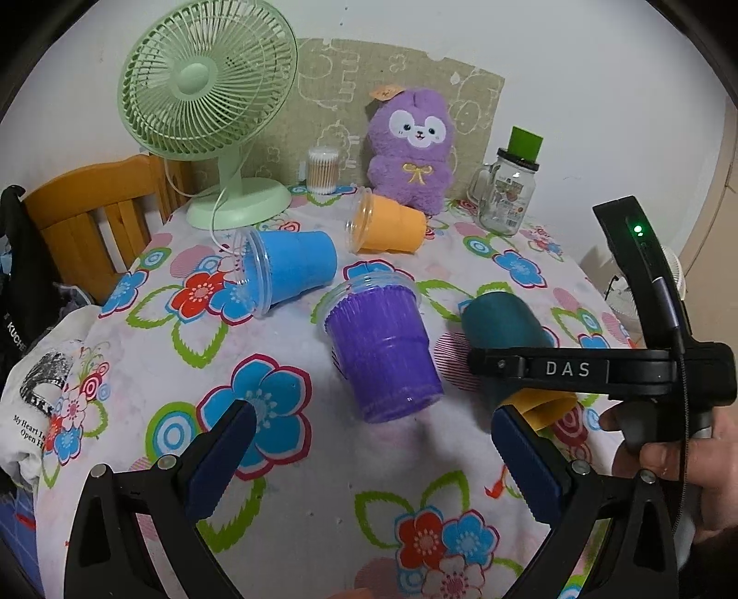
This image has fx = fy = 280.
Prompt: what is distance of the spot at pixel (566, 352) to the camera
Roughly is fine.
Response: Around 11 cm.

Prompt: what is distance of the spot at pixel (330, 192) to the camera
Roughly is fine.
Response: Around 46 cm.

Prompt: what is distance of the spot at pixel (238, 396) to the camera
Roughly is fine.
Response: Around 19 cm.

